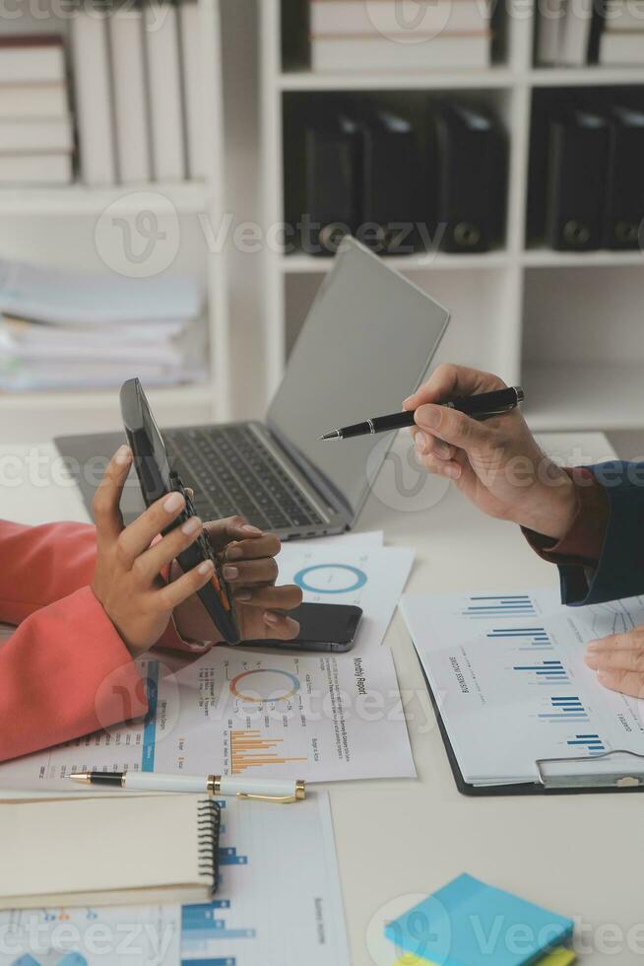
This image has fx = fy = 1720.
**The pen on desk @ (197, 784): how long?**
That's around 13.4cm.

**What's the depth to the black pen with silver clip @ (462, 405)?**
It's about 117.4cm away.

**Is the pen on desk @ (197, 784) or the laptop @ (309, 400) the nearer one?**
The pen on desk is closer to the camera.

